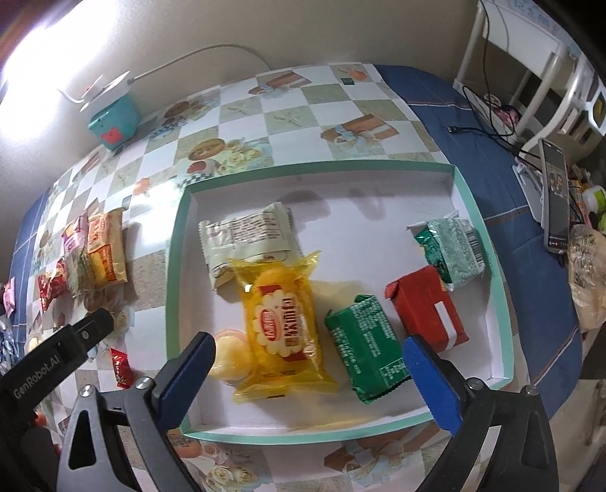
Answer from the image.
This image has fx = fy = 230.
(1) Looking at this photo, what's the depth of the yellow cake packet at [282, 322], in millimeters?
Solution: 139mm.
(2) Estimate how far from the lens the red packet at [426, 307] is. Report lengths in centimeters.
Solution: 15.5cm.
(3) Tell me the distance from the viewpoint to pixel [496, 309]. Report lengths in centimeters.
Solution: 16.2cm.
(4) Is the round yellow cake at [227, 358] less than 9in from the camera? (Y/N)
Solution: Y.
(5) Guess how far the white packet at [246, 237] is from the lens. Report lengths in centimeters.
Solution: 18.6cm.
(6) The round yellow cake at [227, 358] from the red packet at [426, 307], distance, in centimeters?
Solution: 14.6cm.
